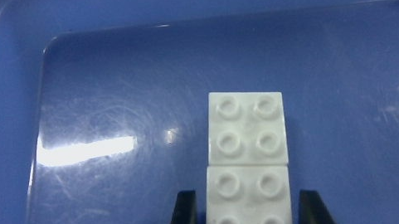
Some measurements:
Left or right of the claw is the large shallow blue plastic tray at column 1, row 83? That's left.
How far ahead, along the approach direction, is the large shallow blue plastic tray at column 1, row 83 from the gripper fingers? 2 cm.
